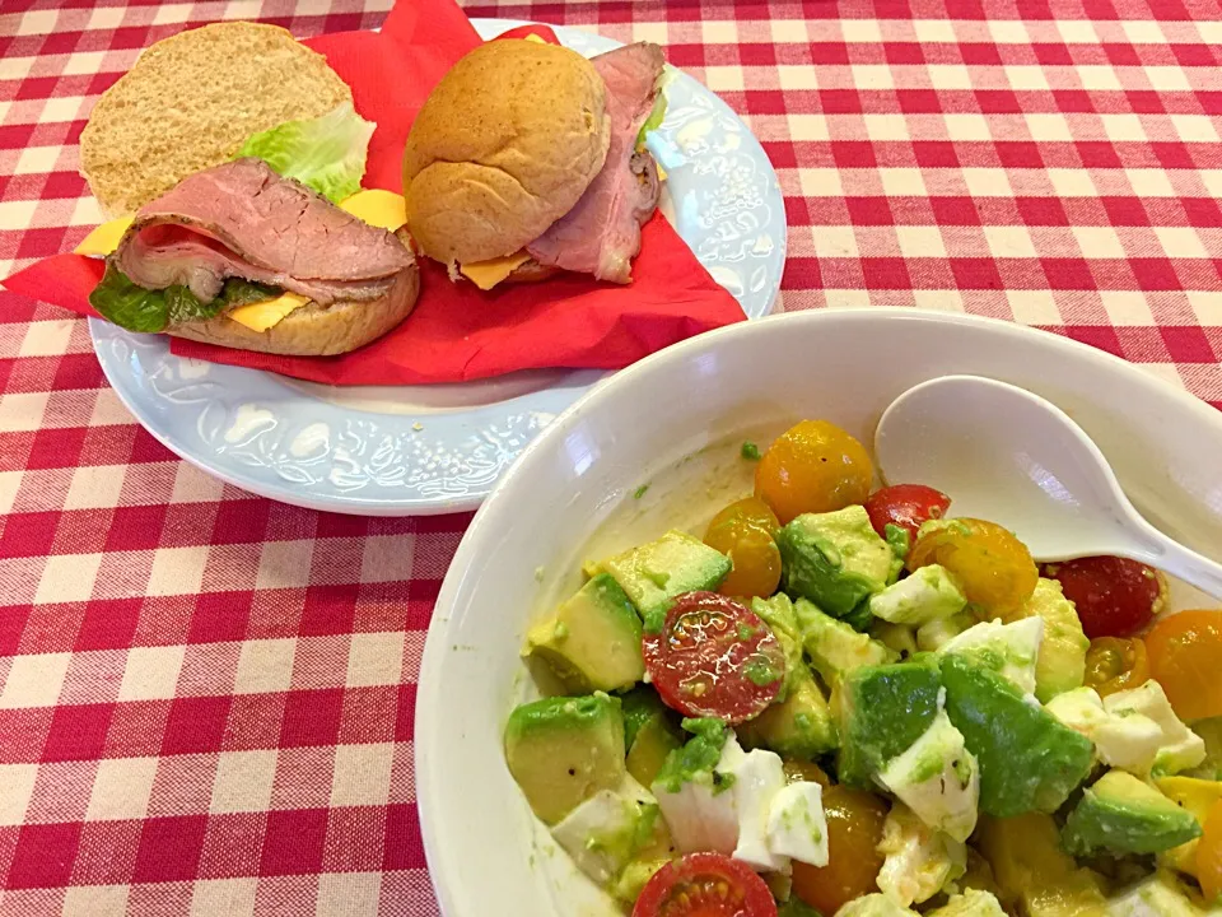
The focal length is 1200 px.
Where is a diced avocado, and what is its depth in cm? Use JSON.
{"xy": [1012, 741], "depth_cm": 24.4}
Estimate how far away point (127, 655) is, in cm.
34.0
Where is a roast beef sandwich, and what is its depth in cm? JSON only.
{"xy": [243, 199], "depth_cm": 41.8}
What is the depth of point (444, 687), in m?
0.246
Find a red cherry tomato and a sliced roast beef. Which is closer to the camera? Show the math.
Red cherry tomato: pixel (714, 659), depth: about 25.9 cm
Sliced roast beef: pixel (259, 238), depth: about 40.6 cm
Compare the depths: 25.9 < 40.6
Closer to the camera: red cherry tomato
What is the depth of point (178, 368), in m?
0.387
